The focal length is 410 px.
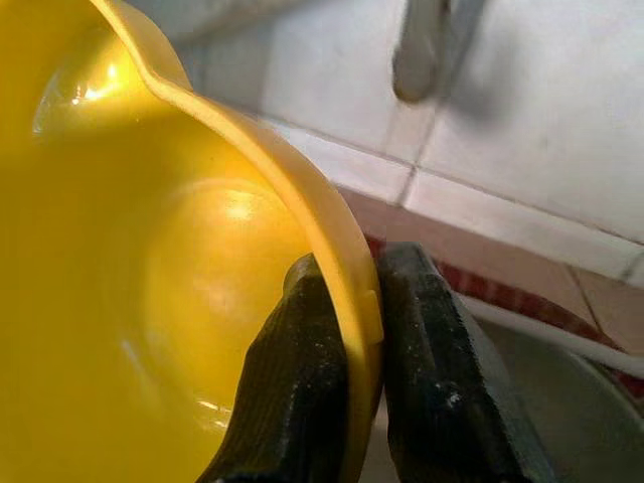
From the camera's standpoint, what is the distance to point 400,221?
12.97 inches

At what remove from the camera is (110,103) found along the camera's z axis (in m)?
0.131

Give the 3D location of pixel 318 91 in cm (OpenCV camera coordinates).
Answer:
(-0.2, -11.2, 31.7)

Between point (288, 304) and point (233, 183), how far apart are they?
0.222 ft

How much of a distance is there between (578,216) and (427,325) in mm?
322

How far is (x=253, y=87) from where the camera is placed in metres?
0.326

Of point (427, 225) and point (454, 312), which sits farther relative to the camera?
point (427, 225)

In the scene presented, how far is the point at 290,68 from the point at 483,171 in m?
0.171

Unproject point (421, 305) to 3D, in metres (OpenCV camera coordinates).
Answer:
(0.016, 0.011, 0.065)

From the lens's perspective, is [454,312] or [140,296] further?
[140,296]

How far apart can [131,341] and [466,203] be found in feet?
0.895

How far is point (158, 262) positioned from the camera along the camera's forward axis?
143 mm

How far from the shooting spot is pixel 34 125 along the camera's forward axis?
0.464 ft

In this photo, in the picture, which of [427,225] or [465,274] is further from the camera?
[427,225]

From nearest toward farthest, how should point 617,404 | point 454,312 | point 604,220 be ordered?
1. point 454,312
2. point 617,404
3. point 604,220

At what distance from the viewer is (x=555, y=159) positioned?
30.4cm

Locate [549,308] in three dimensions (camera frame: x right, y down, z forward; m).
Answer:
(0.156, 0.050, 0.275)

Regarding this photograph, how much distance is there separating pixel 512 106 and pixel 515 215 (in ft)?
0.288

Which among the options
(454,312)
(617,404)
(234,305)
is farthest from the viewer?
(617,404)

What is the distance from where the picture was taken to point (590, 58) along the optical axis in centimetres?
27.0

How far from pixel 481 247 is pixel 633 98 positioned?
0.142 meters

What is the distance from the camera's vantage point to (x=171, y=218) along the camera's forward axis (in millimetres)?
137

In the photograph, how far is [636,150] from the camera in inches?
11.41
